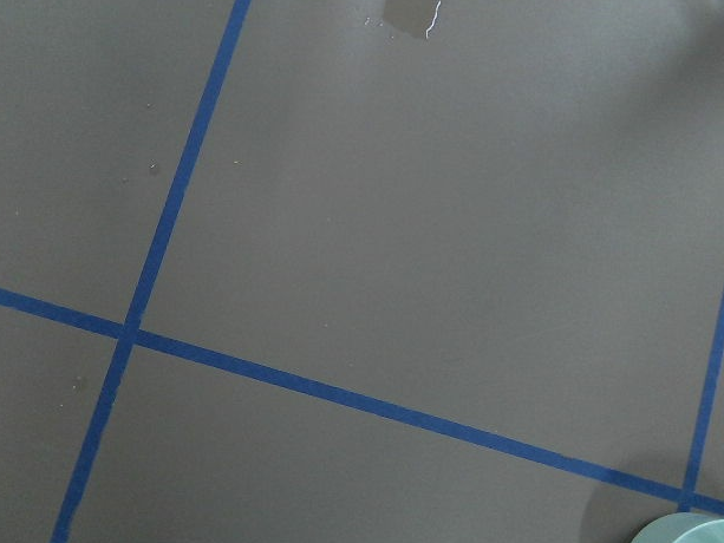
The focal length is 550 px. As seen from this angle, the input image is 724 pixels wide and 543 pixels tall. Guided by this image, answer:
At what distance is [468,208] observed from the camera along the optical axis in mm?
383

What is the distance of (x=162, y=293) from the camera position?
0.358 m

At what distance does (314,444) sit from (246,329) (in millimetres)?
88

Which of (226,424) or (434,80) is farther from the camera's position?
(434,80)

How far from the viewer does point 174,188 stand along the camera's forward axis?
0.363 m

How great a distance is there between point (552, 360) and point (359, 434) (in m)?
0.143

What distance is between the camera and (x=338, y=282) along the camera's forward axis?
0.370 meters

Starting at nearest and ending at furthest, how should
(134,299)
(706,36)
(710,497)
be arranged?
(134,299), (710,497), (706,36)

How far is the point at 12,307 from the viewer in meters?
0.348

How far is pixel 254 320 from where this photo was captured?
363mm

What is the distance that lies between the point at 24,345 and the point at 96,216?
0.093 meters

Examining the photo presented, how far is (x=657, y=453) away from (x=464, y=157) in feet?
0.819

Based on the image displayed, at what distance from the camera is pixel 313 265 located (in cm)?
36.9

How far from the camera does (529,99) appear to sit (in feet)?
1.290

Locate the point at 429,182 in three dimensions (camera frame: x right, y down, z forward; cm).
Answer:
(4.7, -6.2, 38.1)

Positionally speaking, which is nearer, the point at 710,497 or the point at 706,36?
the point at 710,497

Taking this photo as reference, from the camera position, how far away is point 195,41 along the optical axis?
371 millimetres

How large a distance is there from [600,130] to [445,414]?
0.233 metres

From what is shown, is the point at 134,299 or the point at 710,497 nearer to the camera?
the point at 134,299

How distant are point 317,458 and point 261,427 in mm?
42

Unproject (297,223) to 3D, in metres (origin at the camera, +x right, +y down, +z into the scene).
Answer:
(-0.044, -0.032, 0.370)

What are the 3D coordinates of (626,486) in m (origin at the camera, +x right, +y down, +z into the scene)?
(0.185, 0.151, 0.380)

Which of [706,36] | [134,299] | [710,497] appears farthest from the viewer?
[706,36]
